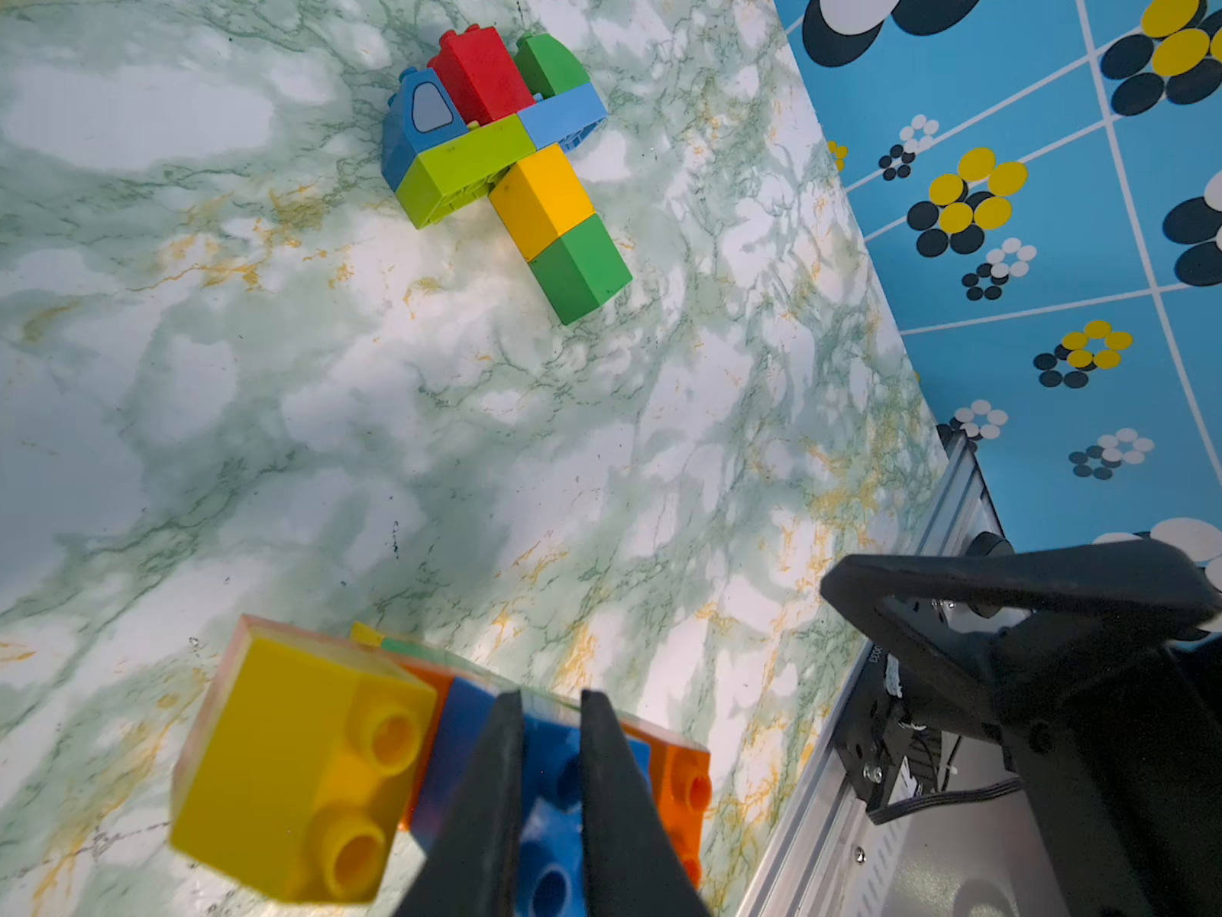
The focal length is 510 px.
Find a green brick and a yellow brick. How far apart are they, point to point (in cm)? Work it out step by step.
Green brick: at (580, 269), depth ≈ 25.8 cm
Yellow brick: at (539, 199), depth ≈ 25.1 cm
Gap across the image ≈ 3.6 cm
Depth gap = 25.8 − 25.1 = 0.7 cm
Total distance = √(gap across the image² + depth gap²) = √(3.6² + 0.7²) = 3.7 cm
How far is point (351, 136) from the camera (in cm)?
23.6
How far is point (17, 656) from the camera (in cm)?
15.3
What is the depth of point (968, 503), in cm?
56.2
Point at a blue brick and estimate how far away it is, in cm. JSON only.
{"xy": [564, 116], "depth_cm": 26.8}
